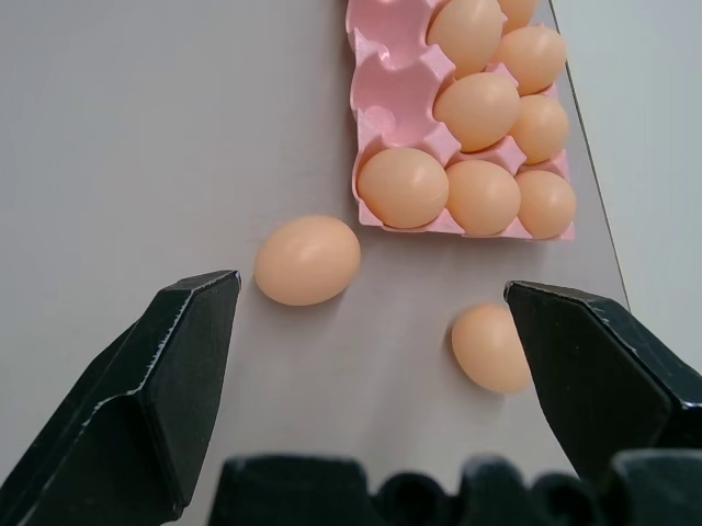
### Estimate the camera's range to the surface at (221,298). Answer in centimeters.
That's 8.9 cm.

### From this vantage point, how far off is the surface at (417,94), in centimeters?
Maybe 23.4 cm.

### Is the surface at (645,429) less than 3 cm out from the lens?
nope

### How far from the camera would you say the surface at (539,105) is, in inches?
That's 9.6 in.

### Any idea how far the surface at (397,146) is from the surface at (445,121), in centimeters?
approx 3.2 cm

